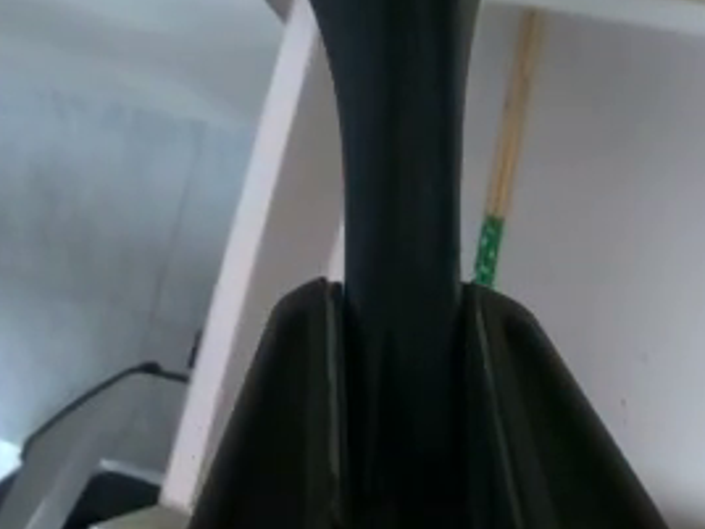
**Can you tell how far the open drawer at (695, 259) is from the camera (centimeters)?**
Roughly 58.4 cm.

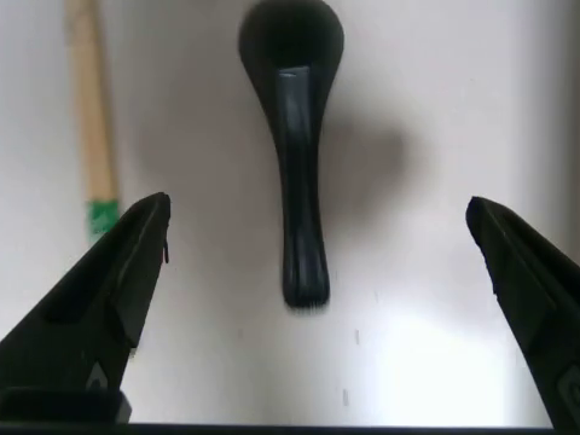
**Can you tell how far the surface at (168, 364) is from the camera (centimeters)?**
Roughly 20.6 cm.

